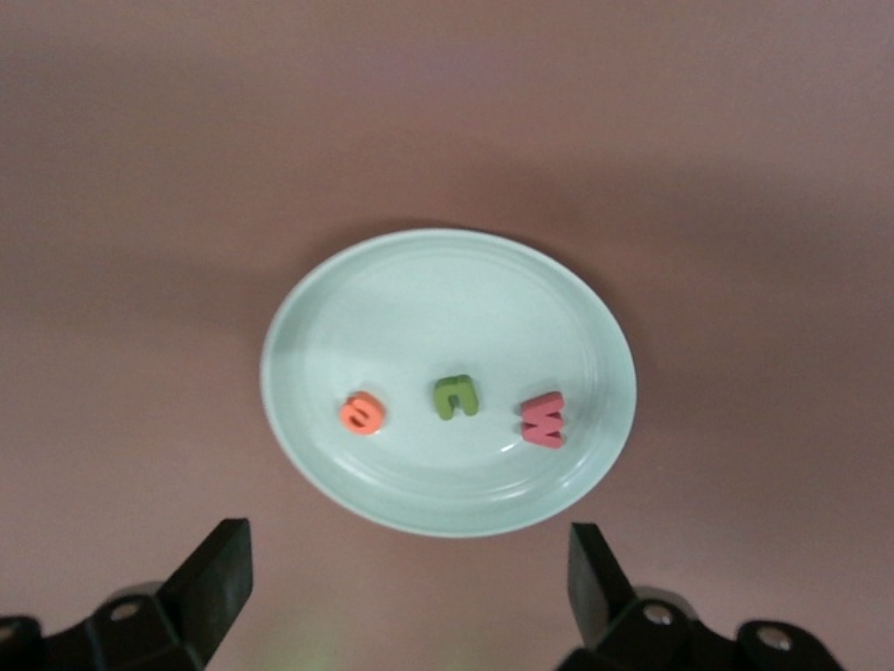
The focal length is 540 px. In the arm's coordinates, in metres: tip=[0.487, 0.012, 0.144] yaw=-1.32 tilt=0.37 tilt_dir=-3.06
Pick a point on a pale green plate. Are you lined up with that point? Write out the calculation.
Pale green plate: pixel (405, 311)
Going straight down, the gripper lands at: (444, 325)
Error right in the picture ~ -0.021 m
Error up in the picture ~ 0.007 m
Picture right, in the arm's axes = (cos(yaw), sin(yaw)) = (cos(-1.32), sin(-1.32)) = (0.248, -0.969)
Picture up, in the arm's axes = (-sin(yaw), cos(yaw)) = (0.969, 0.248)
Move = error right * picture right + error up * picture up = -0.021 * (0.248, -0.969) + 0.007 * (0.969, 0.248) = (0.002, 0.022) m
Target = tip + move = (0.487, 0.012) + (0.002, 0.022) = (0.489, 0.034) m
Distance to move = sqrt(0.002**2 + 0.022**2) = 0.022 m
Lined up (within 0.02 m)? 0.022 >= 0.02, so no
